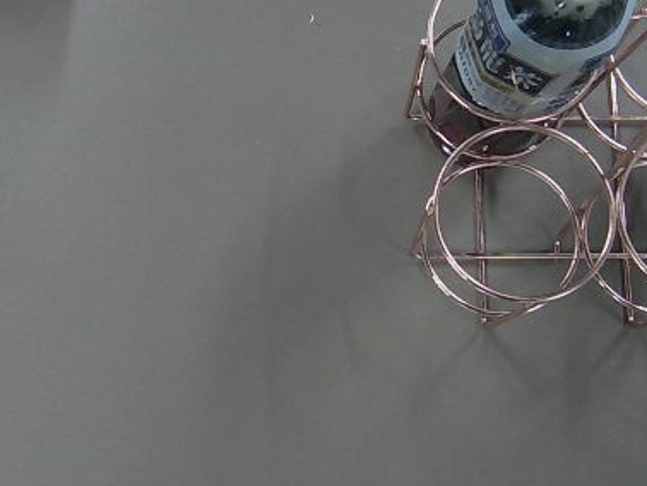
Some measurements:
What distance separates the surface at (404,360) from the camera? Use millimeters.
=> Roughly 470 millimeters from the viewpoint.
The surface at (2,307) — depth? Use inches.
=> 18.9 inches or so.
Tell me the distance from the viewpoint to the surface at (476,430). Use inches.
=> It's roughly 18.1 inches from the lens.
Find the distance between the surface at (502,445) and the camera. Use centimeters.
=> I'd estimate 45.9 centimeters.
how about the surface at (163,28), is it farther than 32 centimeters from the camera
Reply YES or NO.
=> YES
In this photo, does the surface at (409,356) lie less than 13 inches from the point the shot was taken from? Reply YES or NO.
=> NO
